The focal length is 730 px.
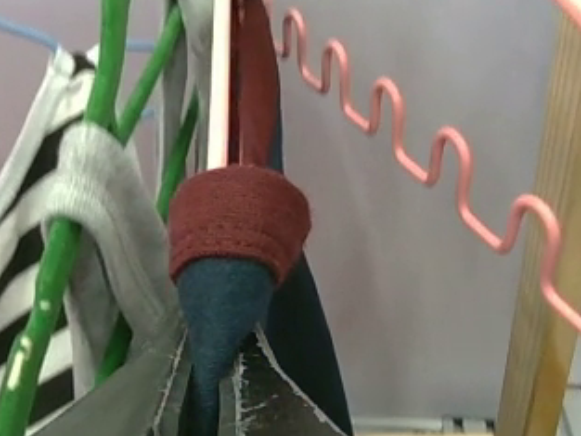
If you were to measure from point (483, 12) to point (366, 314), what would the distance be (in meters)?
0.288

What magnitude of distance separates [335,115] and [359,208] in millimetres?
87

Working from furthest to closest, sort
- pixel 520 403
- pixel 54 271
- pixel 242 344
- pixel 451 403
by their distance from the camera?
1. pixel 451 403
2. pixel 520 403
3. pixel 54 271
4. pixel 242 344

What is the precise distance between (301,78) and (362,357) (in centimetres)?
28.9

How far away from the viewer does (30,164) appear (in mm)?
370

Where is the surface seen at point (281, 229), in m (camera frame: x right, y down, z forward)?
(-0.002, 0.002, 0.126)

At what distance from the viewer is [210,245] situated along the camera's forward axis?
120 mm

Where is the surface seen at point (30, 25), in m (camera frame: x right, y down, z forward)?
(-0.196, -0.146, 0.533)

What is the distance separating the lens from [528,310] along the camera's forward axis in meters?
0.381

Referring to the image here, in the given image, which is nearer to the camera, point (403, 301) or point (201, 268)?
point (201, 268)

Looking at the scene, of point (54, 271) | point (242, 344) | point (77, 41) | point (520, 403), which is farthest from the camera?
point (77, 41)

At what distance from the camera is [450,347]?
678 millimetres

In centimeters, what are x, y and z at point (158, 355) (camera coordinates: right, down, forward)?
(-2.1, 2.1, 11.2)

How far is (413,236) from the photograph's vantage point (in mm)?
612

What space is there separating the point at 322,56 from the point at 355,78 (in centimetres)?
3.1

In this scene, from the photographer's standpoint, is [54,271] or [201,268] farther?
[54,271]

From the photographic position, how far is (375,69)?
1.751 ft

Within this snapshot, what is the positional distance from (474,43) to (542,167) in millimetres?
198

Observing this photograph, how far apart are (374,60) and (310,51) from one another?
0.047 meters

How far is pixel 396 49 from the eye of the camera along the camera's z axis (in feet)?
1.717

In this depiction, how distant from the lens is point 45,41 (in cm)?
53.8

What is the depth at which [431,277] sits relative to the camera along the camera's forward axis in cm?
63.5

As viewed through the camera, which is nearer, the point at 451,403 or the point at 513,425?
the point at 513,425
